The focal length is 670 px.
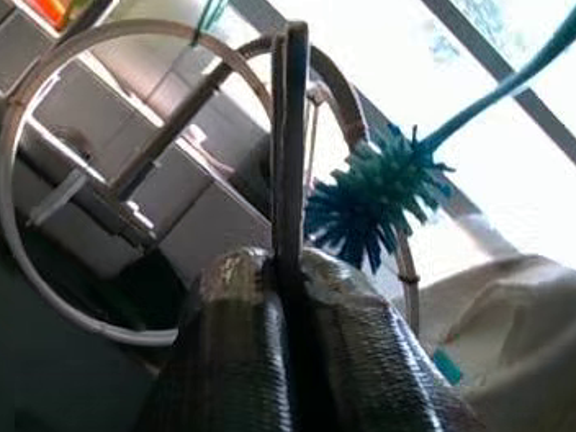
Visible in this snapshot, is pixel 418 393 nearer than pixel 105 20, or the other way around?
pixel 418 393

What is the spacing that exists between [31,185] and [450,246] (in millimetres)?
346

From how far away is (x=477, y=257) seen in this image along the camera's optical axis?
0.554 meters

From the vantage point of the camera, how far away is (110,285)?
0.502 meters

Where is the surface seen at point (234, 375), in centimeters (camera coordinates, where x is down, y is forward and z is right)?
(1.6, 6.3, -0.5)

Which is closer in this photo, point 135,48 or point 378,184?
point 378,184

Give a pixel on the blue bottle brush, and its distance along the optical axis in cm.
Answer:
[377, 193], 34.7 cm

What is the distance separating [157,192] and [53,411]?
0.183 metres

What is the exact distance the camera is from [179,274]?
0.521 metres

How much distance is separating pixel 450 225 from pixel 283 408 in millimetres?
536

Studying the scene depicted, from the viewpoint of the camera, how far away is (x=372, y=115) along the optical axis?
1.836 feet

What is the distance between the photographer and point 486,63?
0.561 metres

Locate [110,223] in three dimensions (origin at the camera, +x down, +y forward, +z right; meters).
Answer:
(0.005, 0.462, -0.130)

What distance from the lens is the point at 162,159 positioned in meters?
0.479

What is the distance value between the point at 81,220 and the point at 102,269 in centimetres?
5.0

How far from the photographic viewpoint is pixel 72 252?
0.492 metres

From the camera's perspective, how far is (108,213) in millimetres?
460

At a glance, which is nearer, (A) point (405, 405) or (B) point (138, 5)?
(A) point (405, 405)
